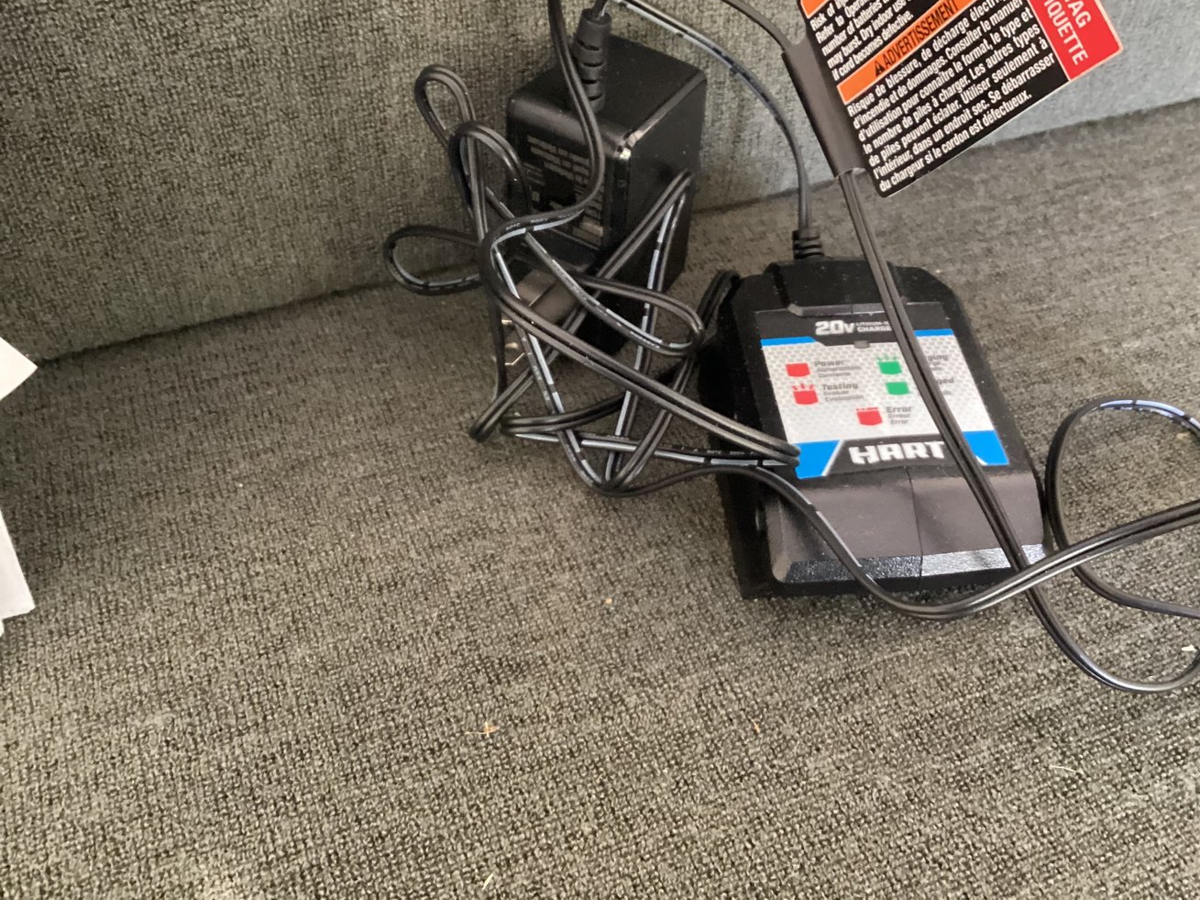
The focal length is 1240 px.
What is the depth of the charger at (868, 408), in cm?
29.7
